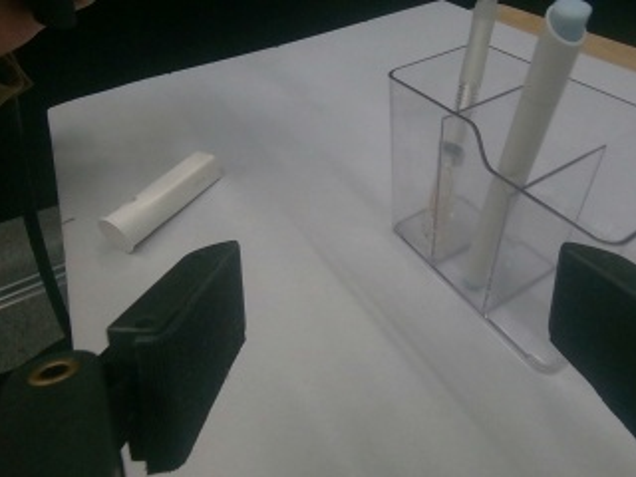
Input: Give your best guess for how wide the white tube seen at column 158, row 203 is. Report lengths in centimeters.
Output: 2.3 centimeters
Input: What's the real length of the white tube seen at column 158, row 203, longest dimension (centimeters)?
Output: 9.3 centimeters
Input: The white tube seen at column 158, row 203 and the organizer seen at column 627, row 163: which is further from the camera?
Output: the white tube
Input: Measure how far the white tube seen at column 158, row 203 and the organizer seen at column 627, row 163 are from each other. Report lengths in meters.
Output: 0.265 meters
